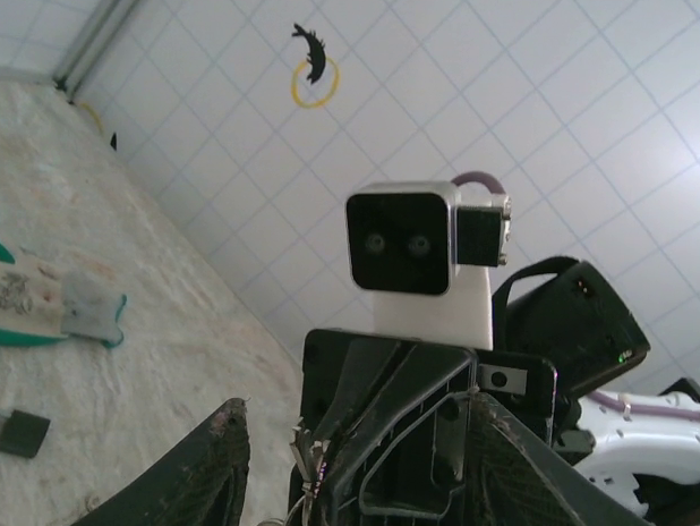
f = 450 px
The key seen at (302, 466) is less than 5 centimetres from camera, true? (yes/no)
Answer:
No
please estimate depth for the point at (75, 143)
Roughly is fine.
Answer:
63 centimetres
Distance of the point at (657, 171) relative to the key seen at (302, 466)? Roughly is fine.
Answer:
68 centimetres
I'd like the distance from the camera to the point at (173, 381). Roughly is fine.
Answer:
50 centimetres
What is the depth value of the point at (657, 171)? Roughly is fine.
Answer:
60 centimetres
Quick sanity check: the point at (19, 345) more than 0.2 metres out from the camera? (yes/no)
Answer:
Yes
